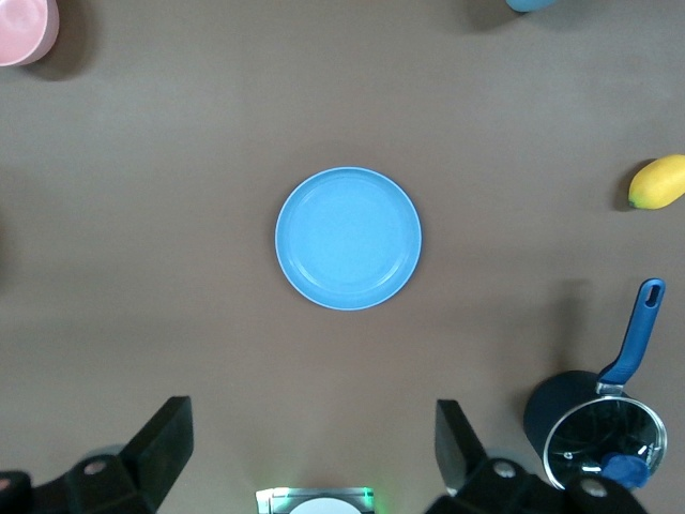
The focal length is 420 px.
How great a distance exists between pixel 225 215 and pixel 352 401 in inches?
13.41

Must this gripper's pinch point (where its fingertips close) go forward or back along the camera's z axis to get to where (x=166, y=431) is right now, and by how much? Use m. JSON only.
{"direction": "back", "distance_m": 0.035}

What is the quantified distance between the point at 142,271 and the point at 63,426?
0.300 metres

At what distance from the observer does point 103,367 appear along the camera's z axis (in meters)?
0.630

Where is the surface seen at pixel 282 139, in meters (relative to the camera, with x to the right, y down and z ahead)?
(-0.085, -0.160, 0.556)

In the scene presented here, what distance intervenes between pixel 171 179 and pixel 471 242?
427 mm

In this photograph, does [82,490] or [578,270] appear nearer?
[82,490]

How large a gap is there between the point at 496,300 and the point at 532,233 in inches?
4.28

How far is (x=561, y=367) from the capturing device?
2.092 ft

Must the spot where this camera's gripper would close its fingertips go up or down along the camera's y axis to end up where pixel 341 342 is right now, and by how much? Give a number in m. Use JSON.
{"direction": "down", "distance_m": 0.066}

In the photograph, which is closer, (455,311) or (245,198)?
(245,198)

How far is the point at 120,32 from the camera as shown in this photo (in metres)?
0.523

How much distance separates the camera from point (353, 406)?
2.123 feet

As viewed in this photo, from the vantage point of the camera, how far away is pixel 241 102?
54.4 cm

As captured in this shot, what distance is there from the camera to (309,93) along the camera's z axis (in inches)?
21.35

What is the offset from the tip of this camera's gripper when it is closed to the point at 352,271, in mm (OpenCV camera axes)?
(21, -42, 428)

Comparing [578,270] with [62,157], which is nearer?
[62,157]

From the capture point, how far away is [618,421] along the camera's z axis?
0.565 m

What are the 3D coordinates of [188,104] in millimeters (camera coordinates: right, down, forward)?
(-206, -204, 544)

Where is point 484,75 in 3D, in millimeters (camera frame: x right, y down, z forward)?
(182, -240, 539)

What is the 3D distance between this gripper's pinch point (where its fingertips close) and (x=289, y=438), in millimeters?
551

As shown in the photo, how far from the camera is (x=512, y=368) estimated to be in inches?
25.08

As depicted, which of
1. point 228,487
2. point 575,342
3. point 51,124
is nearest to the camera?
point 51,124

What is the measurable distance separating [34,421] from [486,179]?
0.783 metres

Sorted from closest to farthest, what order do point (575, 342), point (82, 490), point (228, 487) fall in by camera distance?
point (82, 490) < point (575, 342) < point (228, 487)

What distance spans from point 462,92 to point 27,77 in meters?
0.569

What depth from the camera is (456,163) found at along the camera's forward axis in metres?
0.565
